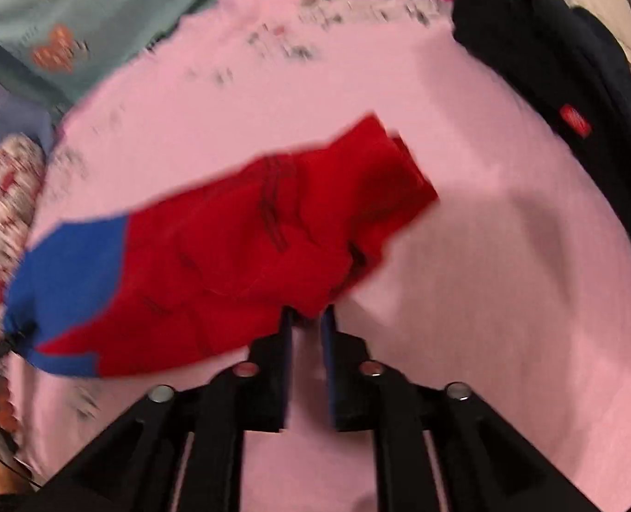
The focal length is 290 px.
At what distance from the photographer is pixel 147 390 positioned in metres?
0.155

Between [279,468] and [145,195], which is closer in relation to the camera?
[279,468]

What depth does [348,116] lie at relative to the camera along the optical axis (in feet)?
0.642

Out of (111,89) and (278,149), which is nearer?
(278,149)

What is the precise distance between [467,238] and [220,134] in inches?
8.95

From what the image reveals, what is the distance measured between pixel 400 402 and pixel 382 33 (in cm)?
32.8

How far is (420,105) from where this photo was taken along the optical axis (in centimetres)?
17.9

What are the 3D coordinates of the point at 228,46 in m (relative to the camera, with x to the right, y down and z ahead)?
(-0.124, -0.301, 0.314)

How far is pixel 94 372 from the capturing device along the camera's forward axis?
16.6cm

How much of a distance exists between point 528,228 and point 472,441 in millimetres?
122

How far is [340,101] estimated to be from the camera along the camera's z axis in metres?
0.206

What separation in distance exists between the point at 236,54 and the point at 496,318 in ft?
1.312

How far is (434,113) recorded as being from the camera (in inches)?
6.78

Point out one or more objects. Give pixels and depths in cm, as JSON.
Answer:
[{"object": "pink sheet", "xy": [498, 312], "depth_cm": 11.3}]

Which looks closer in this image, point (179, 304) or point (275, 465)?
point (275, 465)

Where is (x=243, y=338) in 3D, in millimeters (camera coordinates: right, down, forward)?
(-38, 44, 143)

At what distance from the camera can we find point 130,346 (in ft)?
0.507

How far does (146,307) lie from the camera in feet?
0.502
